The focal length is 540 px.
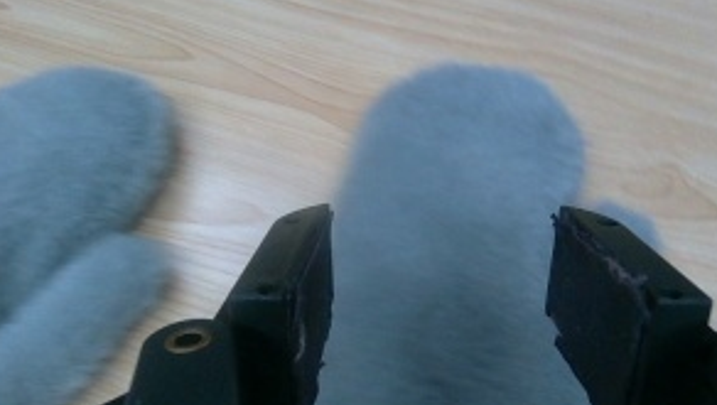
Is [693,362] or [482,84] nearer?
[693,362]

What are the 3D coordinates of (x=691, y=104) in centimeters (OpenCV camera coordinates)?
(14.5, -4.3, 22.5)

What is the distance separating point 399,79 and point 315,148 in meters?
0.05

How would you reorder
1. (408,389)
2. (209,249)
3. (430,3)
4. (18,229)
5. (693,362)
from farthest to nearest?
(430,3)
(209,249)
(18,229)
(408,389)
(693,362)

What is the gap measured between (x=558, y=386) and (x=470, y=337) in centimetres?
2.5

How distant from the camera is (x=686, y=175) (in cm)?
20.5

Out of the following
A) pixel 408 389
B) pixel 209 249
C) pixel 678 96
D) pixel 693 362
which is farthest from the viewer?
pixel 678 96

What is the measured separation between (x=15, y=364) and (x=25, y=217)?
0.05 metres

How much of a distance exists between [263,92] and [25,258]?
0.11 metres

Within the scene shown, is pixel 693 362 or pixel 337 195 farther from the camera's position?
pixel 337 195

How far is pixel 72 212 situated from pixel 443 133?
0.13m

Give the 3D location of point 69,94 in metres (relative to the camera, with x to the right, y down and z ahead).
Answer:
(-0.104, -0.039, 0.201)

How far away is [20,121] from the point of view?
19.0 centimetres

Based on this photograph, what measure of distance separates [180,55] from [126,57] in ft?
0.08

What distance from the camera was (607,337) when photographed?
72 mm

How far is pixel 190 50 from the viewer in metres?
0.25

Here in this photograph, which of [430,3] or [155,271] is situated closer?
[155,271]

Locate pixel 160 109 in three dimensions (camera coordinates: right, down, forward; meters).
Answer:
(-0.074, -0.035, 0.208)

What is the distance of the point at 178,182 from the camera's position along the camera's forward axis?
211 mm

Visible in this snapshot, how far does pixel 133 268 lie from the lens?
0.18m

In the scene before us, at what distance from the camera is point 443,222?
0.525 ft

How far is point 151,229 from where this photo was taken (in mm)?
200

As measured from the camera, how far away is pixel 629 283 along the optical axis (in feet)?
0.23
